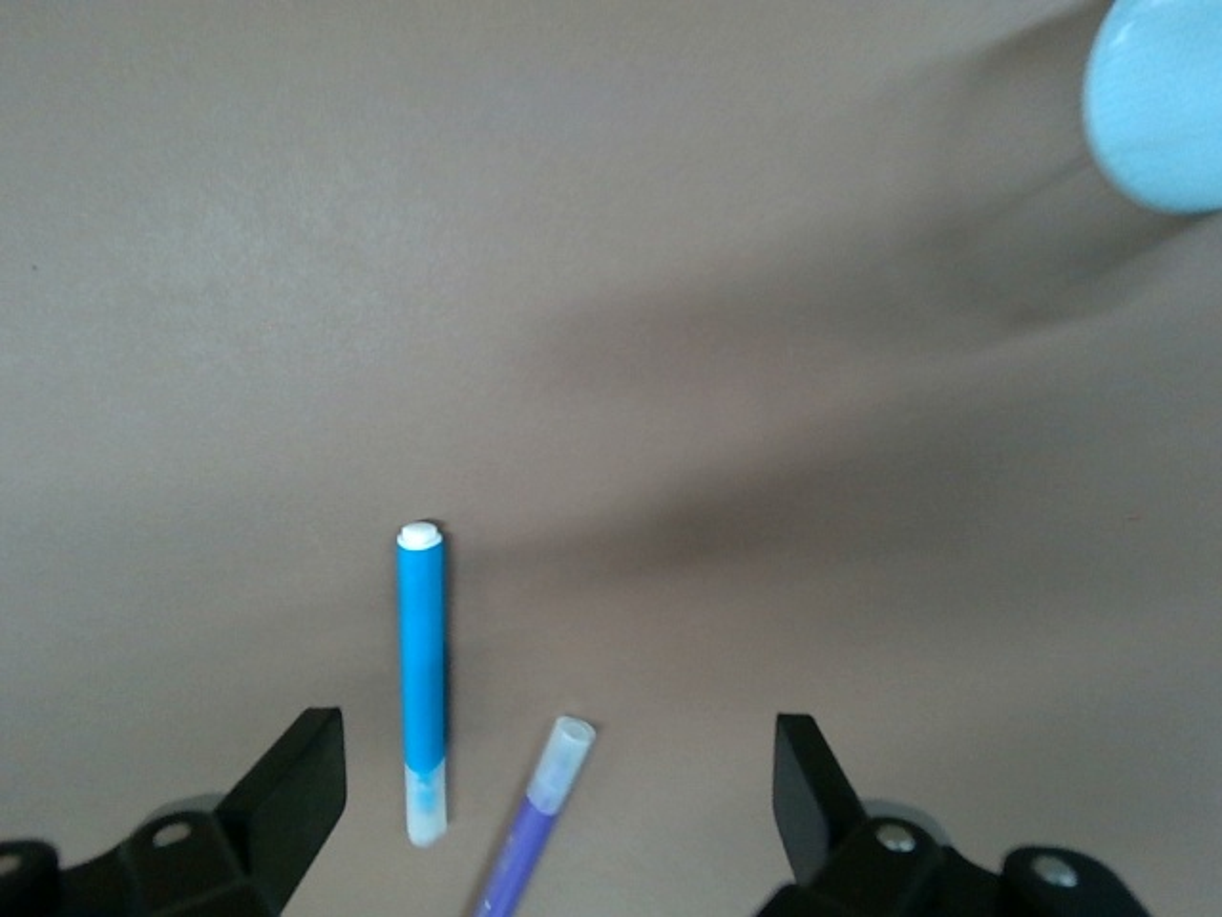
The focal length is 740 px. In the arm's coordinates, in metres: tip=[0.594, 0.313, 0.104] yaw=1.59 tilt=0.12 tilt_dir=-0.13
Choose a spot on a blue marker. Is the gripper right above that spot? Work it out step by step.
Blue marker: at (422, 679)
Going straight down, the gripper lands at: (588, 553)
Error right in the image: about -0.063 m
Error up in the image: about -0.047 m
Image right, in the arm's axes = (cos(yaw), sin(yaw)) = (cos(1.59), sin(1.59)) = (-0.019, 1.000)
Image up, in the arm's axes = (-sin(yaw), cos(yaw)) = (-1.000, -0.019)
Move = error right * image right + error up * image up = -0.063 * (-0.019, 1.000) + (-0.047) * (-1.000, -0.019) = (0.048, -0.062) m
Goal = tip + move = (0.594, 0.313) + (0.048, -0.062) = (0.642, 0.251) m
Length of the move = sqrt(0.048^2 + (-0.062)^2) = 0.078 m
Lined up (within 0.02 m)? 0.078 >= 0.02, so no
